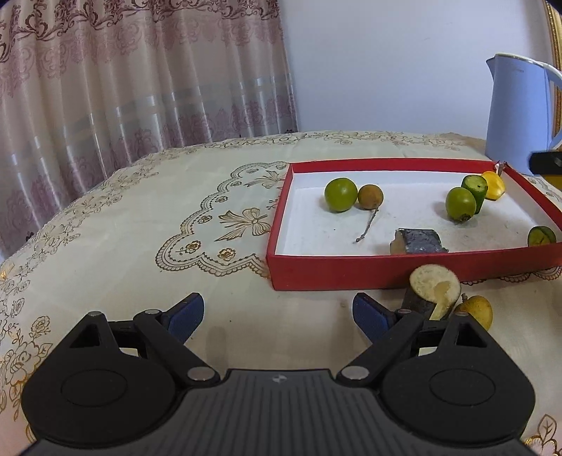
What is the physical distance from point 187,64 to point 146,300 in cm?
93.8

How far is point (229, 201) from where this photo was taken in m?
0.334

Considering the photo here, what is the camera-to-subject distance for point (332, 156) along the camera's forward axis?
1.436 feet

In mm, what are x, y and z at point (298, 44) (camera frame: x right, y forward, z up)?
(96, 1052, 934)

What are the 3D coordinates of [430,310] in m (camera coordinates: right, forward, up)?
(0.086, 0.127, -0.044)

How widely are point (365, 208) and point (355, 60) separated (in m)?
1.095

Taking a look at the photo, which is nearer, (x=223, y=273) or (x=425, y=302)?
(x=425, y=302)

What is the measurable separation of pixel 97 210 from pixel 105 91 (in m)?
0.566

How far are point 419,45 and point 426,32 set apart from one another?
0.080m

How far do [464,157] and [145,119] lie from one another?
93.1cm

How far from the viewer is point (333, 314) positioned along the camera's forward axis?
0.545ft

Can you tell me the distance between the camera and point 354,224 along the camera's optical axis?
247 mm

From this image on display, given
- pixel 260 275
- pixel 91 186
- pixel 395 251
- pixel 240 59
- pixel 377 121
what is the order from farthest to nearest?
pixel 377 121 > pixel 240 59 > pixel 91 186 > pixel 260 275 > pixel 395 251

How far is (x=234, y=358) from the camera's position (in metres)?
0.146

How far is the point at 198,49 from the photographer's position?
787 mm

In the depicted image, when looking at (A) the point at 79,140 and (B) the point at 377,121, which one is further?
(B) the point at 377,121

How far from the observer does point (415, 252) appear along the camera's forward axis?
15.8cm

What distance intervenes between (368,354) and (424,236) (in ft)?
0.418

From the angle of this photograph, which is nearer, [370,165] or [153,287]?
[153,287]

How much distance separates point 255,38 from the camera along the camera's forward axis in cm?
98.1

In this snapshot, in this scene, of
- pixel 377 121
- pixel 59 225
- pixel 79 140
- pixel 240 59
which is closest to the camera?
pixel 59 225

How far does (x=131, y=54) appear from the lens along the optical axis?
0.627 meters

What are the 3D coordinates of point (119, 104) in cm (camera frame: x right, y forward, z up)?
(-54.3, 69.6, 44.0)
